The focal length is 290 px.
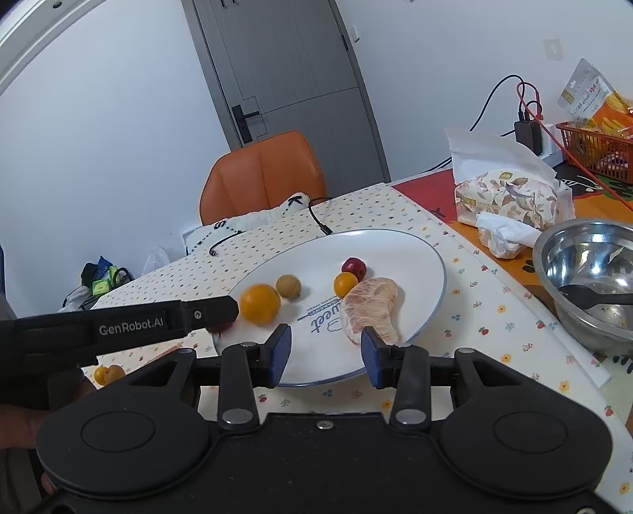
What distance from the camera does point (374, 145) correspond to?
1758 mm

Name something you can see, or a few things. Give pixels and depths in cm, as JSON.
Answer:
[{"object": "big yellow-orange citrus", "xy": [260, 303], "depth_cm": 25.2}, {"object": "small yellow tomato-like fruit", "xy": [345, 284], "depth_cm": 27.2}, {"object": "small dull tan fruit", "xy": [288, 286], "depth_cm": 29.4}, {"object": "small red fruit", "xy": [354, 267], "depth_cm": 28.9}, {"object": "floral tissue pack", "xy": [510, 198], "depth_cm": 26.8}, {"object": "pomelo wedge", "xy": [372, 308], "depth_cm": 23.0}]

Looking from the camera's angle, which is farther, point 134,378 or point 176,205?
point 176,205

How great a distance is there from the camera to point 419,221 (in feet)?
1.258

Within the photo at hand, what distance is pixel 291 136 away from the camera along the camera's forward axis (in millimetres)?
901

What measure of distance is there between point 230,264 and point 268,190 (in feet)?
1.901

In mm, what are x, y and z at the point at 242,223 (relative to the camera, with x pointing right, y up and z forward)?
(-265, 118, 917)

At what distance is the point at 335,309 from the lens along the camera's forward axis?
0.893ft

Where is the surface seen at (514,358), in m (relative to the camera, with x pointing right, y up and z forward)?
(0.130, -0.067, 0.165)

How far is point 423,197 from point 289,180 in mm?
562

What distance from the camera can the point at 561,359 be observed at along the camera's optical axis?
14.0 cm

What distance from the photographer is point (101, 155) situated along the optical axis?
4.558 feet

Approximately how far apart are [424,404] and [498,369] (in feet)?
0.098

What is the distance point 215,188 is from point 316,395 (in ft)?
3.072

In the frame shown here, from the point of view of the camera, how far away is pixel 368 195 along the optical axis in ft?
1.808

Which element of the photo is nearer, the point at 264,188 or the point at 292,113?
the point at 264,188

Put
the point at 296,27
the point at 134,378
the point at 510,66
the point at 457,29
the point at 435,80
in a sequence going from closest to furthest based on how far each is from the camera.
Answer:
the point at 134,378 < the point at 510,66 < the point at 457,29 < the point at 435,80 < the point at 296,27

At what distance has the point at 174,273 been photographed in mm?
518
